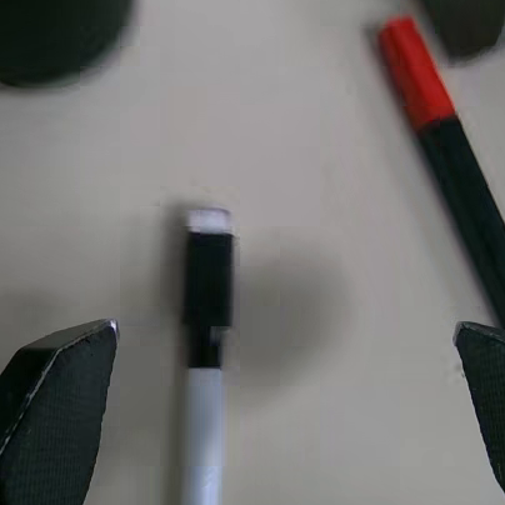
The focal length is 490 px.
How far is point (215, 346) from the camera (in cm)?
12.3
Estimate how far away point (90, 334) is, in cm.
8.9
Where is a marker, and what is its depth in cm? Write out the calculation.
Location: (430, 110)
Edges: (443, 193), (483, 175)
Span in pixels = √((483 − 443)² + (193 − 175)²) = 44 px
Physical span ≈ 1.2 cm
Depth = focal length × physical span / span in pixels = 490 × 1.2 / 44 = 13.4 cm
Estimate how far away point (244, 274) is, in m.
0.131
